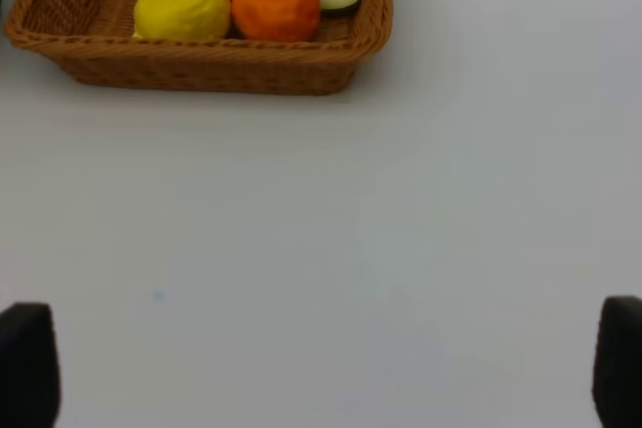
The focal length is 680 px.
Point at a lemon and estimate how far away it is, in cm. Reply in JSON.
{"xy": [181, 10], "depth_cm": 52.7}
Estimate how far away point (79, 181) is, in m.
0.506
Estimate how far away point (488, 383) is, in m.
0.391
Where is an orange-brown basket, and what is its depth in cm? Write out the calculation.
Pixel: (207, 68)
Edge pixels: (15, 0), (393, 8)
Size in the image = sqrt((393 - 15)^2 + (8 - 0)^2) = 378 px
Actual size ≈ 29.7 cm
Depth = focal length * actual size / size in the image = 680 * 29.7 / 378 = 53.4 cm
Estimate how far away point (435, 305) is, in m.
0.425
